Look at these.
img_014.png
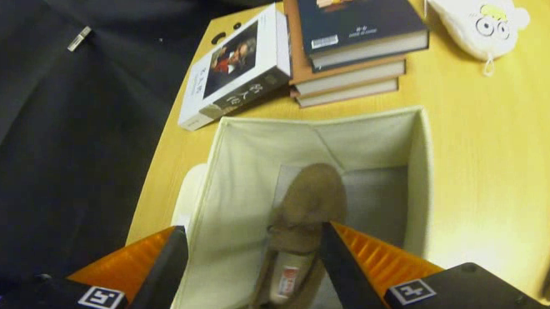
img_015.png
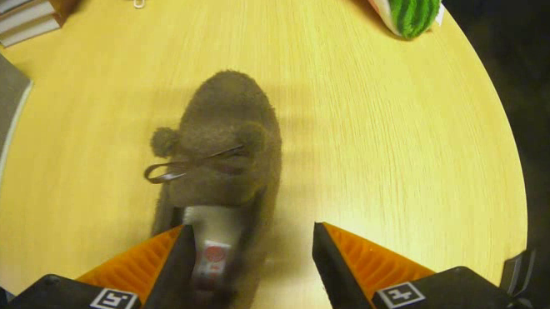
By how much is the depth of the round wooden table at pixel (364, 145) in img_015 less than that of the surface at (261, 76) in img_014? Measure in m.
0.113 metres
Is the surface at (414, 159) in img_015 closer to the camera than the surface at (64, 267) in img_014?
yes
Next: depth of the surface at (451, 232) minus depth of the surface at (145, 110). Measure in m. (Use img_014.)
-0.634 metres
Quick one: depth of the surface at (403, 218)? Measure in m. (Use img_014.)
0.303 metres
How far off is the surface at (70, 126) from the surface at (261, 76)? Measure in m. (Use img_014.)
0.685 metres
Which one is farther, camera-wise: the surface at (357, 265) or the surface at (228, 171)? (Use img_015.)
the surface at (228, 171)
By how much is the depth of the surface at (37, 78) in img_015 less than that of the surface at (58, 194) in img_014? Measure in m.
0.350 metres
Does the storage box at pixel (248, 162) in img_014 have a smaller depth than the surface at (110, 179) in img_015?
no
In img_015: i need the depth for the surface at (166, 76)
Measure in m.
0.280 metres
